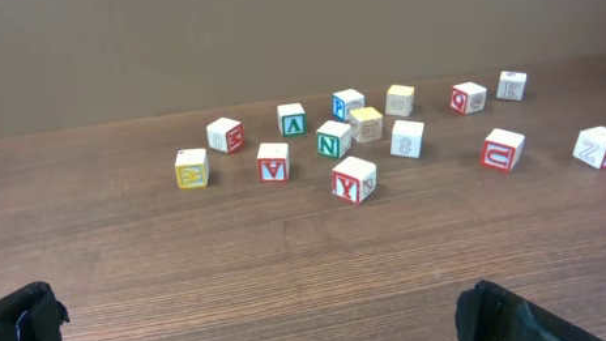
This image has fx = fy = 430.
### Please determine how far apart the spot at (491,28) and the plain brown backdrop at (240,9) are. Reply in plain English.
~38.5 centimetres

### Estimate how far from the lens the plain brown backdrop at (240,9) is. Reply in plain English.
Around 55.2 centimetres.

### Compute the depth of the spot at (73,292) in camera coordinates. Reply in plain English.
Close to 32.0 centimetres.

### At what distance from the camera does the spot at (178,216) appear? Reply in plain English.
Around 39.9 centimetres.

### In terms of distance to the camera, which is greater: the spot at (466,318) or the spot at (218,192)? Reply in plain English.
The farther one is the spot at (218,192).

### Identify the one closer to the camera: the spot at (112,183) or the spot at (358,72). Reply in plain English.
The spot at (112,183) is nearer.

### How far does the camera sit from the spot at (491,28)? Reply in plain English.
I'd estimate 66.1 centimetres.

